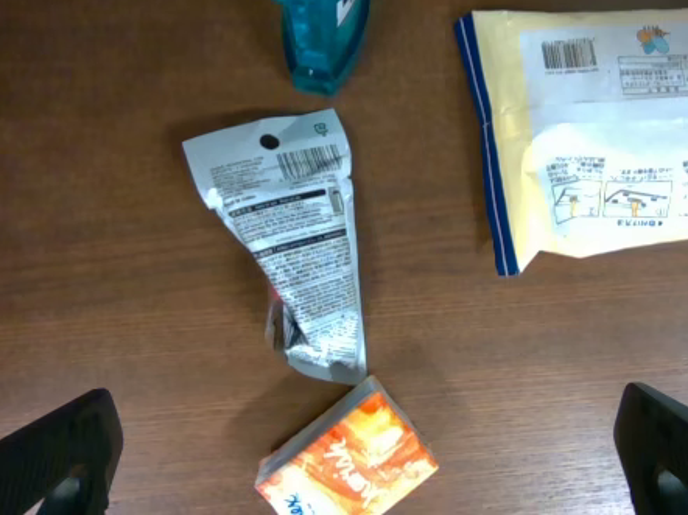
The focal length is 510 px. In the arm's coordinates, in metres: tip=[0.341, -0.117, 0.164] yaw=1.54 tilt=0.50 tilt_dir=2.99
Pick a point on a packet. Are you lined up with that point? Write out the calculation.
Packet: pixel (676, 125)
Where the gripper would land: (348, 318)
Offset right in the image ≈ 0.157 m
Offset up in the image ≈ 0.096 m
Image right, in the arm's axes = (cos(yaw), sin(yaw)) = (cos(1.54), sin(1.54)) = (0.031, 1.000)
Image up, in the arm's axes = (-sin(yaw), cos(yaw)) = (-1.000, 0.031)
Move = offset right * image right + offset up * image up = 0.157 * (0.031, 1.000) + 0.096 * (-1.000, 0.031) = (-0.091, 0.160) m
New position = tip + move = (0.341, -0.117) + (-0.091, 0.160) = (0.250, 0.043) m
Distance to move = sqrt((-0.091)^2 + 0.160^2) = 0.184 m
Lined up (within 0.02 m)? 0.184 >= 0.02, so no
